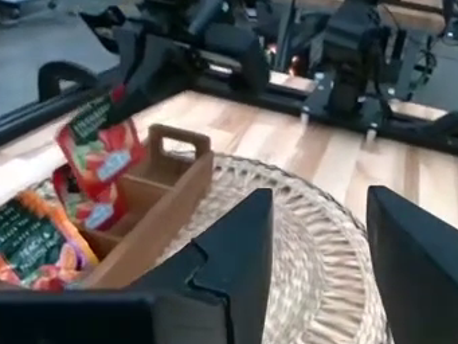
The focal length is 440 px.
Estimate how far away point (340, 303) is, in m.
0.37
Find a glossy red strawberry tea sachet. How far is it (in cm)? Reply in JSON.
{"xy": [102, 151], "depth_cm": 35.4}
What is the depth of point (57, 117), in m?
0.60
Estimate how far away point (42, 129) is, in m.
0.57
